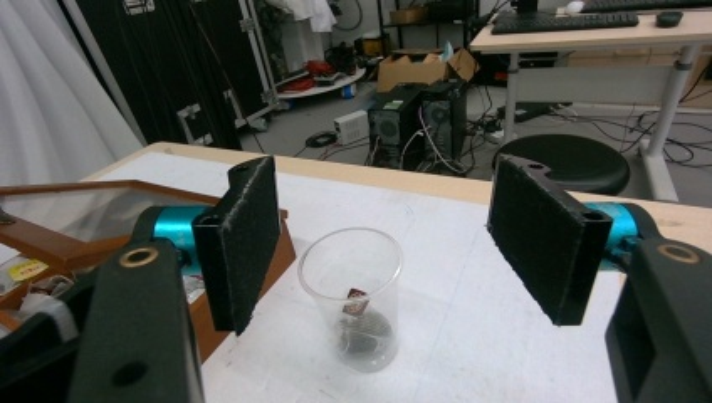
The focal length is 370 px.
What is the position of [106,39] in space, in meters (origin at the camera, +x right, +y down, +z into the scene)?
(-1.136, -0.736, 1.650)

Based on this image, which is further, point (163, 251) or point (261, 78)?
point (261, 78)

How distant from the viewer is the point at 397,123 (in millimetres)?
1656

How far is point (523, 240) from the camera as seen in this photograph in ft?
0.30

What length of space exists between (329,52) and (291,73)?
419mm

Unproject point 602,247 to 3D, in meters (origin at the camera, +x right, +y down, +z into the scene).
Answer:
(0.048, 0.009, 0.071)

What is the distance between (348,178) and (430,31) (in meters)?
3.03

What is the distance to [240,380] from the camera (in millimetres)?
285

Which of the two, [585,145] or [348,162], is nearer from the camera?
[585,145]

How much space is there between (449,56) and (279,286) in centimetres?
249.2

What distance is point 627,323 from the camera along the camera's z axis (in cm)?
6.7

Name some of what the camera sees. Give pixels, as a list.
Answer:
- clear plastic cup (353, 286)

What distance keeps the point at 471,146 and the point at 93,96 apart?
1.84 meters

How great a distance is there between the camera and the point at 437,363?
273 mm

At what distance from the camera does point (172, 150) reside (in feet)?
2.46

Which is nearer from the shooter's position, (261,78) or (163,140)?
(163,140)

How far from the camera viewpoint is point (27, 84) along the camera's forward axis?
1.41 m

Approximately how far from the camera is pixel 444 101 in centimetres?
169.7
